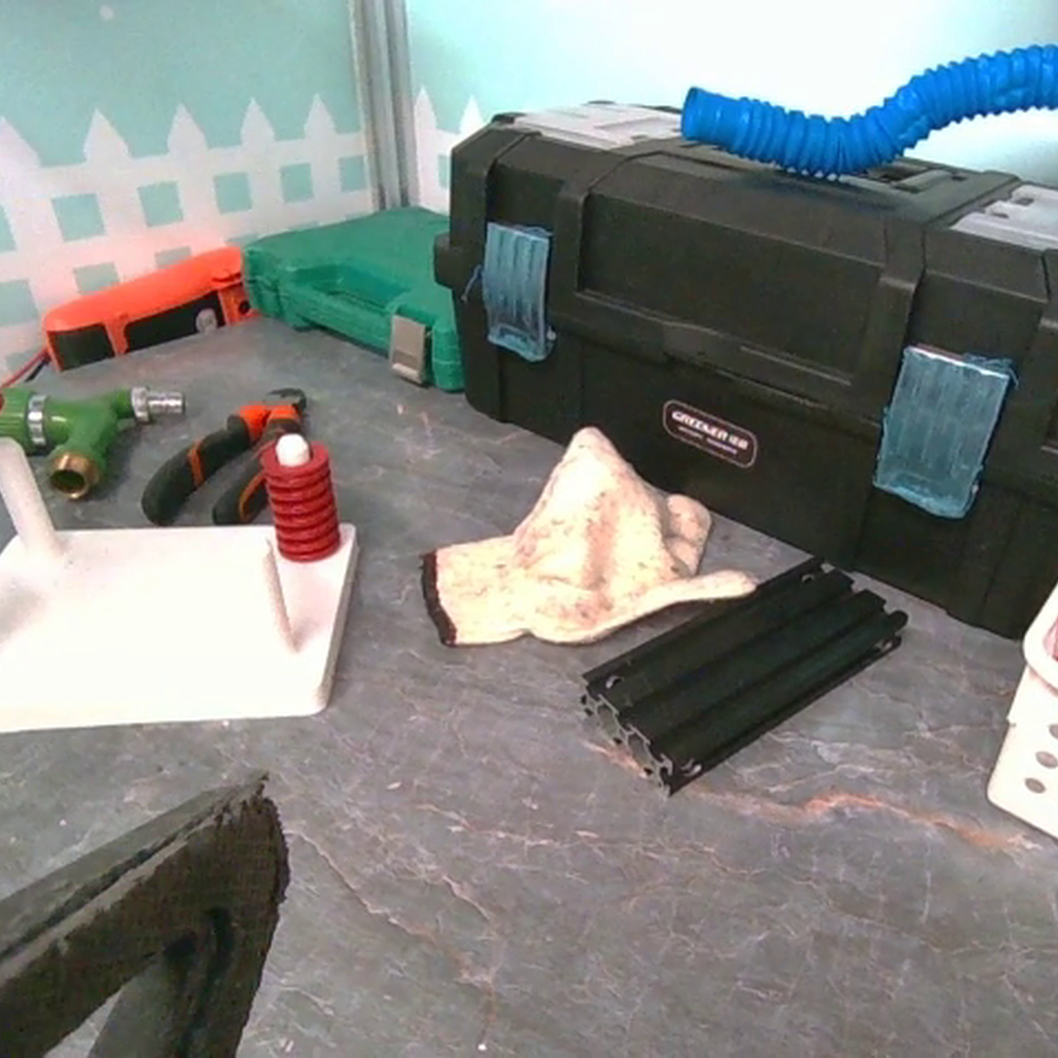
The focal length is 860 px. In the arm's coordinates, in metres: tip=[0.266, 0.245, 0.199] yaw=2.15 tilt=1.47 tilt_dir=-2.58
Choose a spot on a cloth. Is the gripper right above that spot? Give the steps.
Cloth: pixel (607, 552)
Going straight down, the gripper lands: below the image
Gap right in the image ≈ -0.015 m
Gap up in the image ≈ 0.277 m
Image right, in the arm's axes = (cos(yaw), sin(yaw)) = (cos(2.15), sin(2.15)) = (-0.547, 0.837)
Image up, in the arm's axes = (-sin(yaw), cos(yaw)) = (-0.837, -0.547)
Move = gap right * image right + gap up * image up = -0.015 * (-0.547, 0.837) + 0.277 * (-0.837, -0.547) = (-0.224, -0.164) m
Goal = tip + move = (0.266, 0.245) + (-0.224, -0.164) = (0.042, 0.081) m
Length of the move = sqrt((-0.224)^2 + (-0.164)^2) = 0.278 m
Lined up (within 0.02 m)? 0.278 >= 0.02, so no
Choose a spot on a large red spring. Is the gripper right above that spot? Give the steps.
Large red spring: pixel (298, 468)
Going straight down, the gripper lands: below the image
Gap right in the image ≈ -0.155 m
Gap up in the image ≈ 0.270 m
Image right, in the arm's axes = (cos(yaw), sin(yaw)) = (cos(2.15), sin(2.15)) = (-0.547, 0.837)
Image up, in the arm's axes = (-sin(yaw), cos(yaw)) = (-0.837, -0.547)
Move = gap right * image right + gap up * image up = -0.155 * (-0.547, 0.837) + 0.270 * (-0.837, -0.547) = (-0.141, -0.277) m
Goal = tip + move = (0.266, 0.245) + (-0.141, -0.277) = (0.125, -0.032) m
Length of the move = sqrt((-0.141)^2 + (-0.277)^2) = 0.311 m
Lined up (within 0.02 m)? 0.311 >= 0.02, so no
